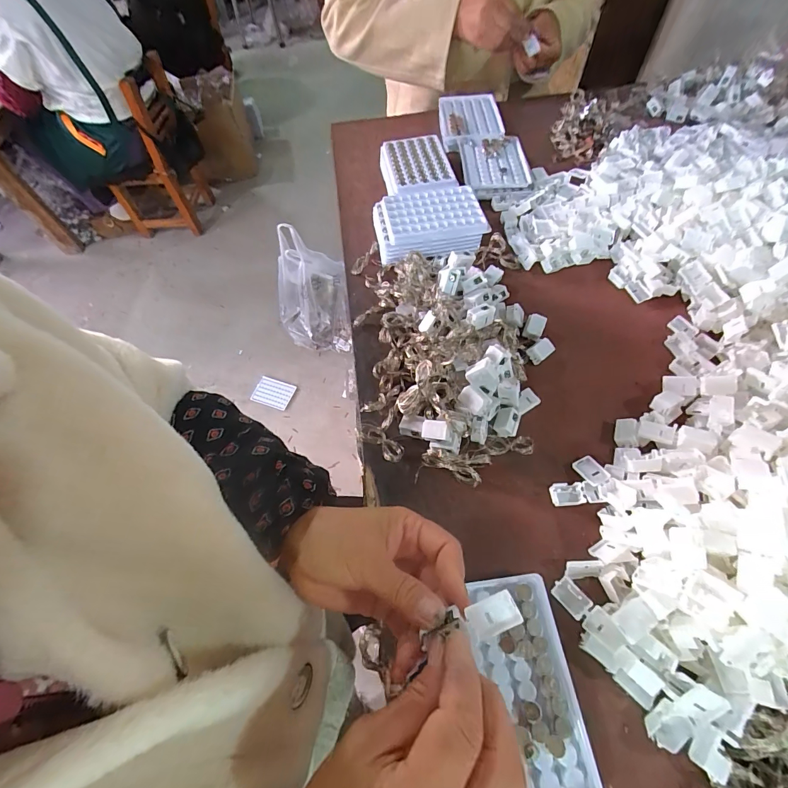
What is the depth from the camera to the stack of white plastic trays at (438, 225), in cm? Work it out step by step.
Opposite edges: (374, 231), (485, 216)
True size across the view ~ 14.6 cm
Apparent size = sqrt((485 - 374)**2 + (231 - 216)**2) = 112 px
Focal length ~ 380 px
Distance = focal length * true size / apparent size = 380 * 14.6 / 112 = 49.5 cm
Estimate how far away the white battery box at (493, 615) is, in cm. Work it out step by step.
Opposite edges: (468, 629), (516, 604)
True size across the view ~ 3.0 cm
Apparent size = sqrt((516 - 468)**2 + (629 - 604)**2) = 54 px
Distance = focal length * true size / apparent size = 380 * 3.0 / 54 = 21.1 cm
